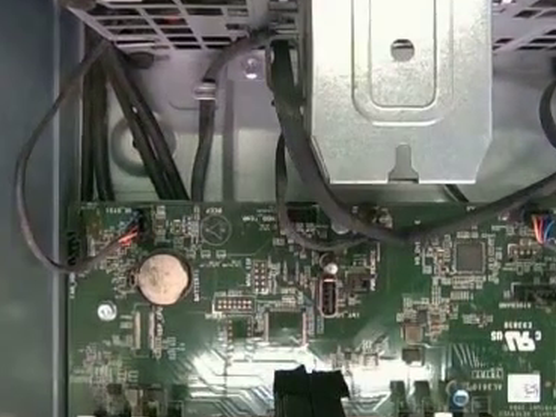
**Is the spot at <39, 241> less than 150 millimetres away from where the picture was taken?**
No.

**How far is the spot at <261, 47> from where the picture was taken, in millimetres? Reply in plain English.**
Seen from the camera, the spot at <261, 47> lies at a depth of 241 millimetres.

**Is the spot at <291, 244> or the spot at <479, 65> the nearer one? Reply in plain English.**
Of the spot at <291, 244> and the spot at <479, 65>, the one in front from the camera's view is the spot at <479, 65>.

**Work out how far the spot at <321, 246> is from the camera's viewpoint. Report lengths in millimetres. Reply in plain English.**
In camera coordinates, the spot at <321, 246> has a depth of 241 millimetres.

